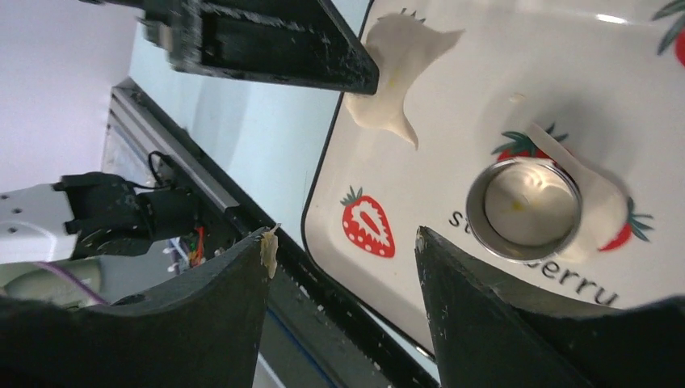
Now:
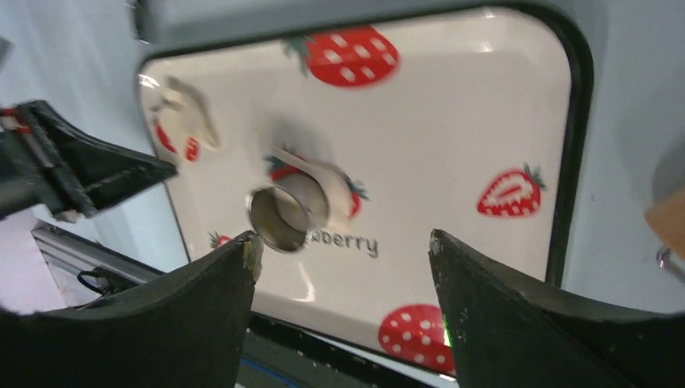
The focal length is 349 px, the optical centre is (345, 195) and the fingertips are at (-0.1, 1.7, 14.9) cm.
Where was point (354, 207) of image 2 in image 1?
[614, 240]
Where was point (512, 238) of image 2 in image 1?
out of view
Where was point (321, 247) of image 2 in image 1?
[515, 268]
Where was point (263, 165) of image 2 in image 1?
[499, 140]
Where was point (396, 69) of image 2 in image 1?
out of view
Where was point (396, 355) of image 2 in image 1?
out of view
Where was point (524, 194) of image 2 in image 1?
out of view
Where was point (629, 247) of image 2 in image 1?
out of view
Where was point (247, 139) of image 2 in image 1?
[496, 102]
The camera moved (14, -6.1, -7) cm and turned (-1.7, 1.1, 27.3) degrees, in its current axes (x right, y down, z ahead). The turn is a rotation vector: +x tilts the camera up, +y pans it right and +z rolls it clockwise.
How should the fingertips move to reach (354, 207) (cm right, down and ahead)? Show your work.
In image 1: (614, 240)
Lens distortion: small
Without the rotation = (614, 240) rotated by (1.7, -1.1, -27.3) degrees = (593, 104)
Shift in x = 593 - 354 = 239 px
Pixels from centre = 593 - 345 = 248 px
Depth = (focal length * move right - pixels from centre * move ahead) / shift = (349 * 14 - 248 * (-7)) / 239 = (4886 - (-1736)) / 239 = 6622 / 239 = 27.7 cm
Right of the camera = (x - centre x) * depth / focal length = (354 - 345) * 27.7 / 349 = 0.7 cm
Down from the camera = (y - centre y) * depth / focal length = (207 - 195) * 27.7 / 349 = 1.0 cm
From the fingertips = (right, down, depth) - fingertips = (0.7, 1.0, 27.7) - (-0.1, 1.7, 14.9) = (0.8, -0.7, 12.8) cm
Between the fingers? no
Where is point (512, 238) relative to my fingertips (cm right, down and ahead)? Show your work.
In image 1: out of view, so can't triangulate
Estimated depth: about 22.3 cm
Right of the camera = (x - centre x) * depth / focal length = (512 - 345) * 22.3 / 349 = 10.7 cm
Down from the camera = (y - centre y) * depth / focal length = (238 - 195) * 22.3 / 349 = 2.7 cm
From the fingertips = (right, down, depth) - fingertips = (10.7, 2.7, 22.3) - (-0.1, 1.7, 14.9) = (10.8, 1.0, 7.4) cm
Between the fingers? no
